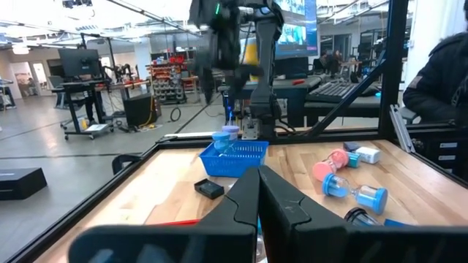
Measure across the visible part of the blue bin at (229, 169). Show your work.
True size: about 14.8 cm
Edges: (201, 158), (264, 158)
Apparent size = 264 - 201 = 63 px
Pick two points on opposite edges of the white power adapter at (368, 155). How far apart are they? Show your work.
True size: about 5.3 cm
Edges: (356, 153), (379, 157)
Apparent size = sqrt((379 - 356)^2 + (157 - 153)^2) = 23 px
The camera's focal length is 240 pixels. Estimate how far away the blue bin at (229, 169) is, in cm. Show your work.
Distance = focal length * true size / apparent size = 240 * 14.8 / 63 = 56.4 cm
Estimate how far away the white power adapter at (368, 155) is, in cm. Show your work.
Distance = focal length * true size / apparent size = 240 * 5.3 / 23 = 55.3 cm
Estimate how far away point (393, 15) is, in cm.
62.4
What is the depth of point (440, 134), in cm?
69.1
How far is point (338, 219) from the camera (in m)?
0.061
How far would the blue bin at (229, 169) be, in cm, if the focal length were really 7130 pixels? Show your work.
Distance = focal length * true size / apparent size = 7130 * 14.8 / 63 = 1675.0 cm
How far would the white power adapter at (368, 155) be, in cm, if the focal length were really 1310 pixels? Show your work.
Distance = focal length * true size / apparent size = 1310 * 5.3 / 23 = 301.9 cm
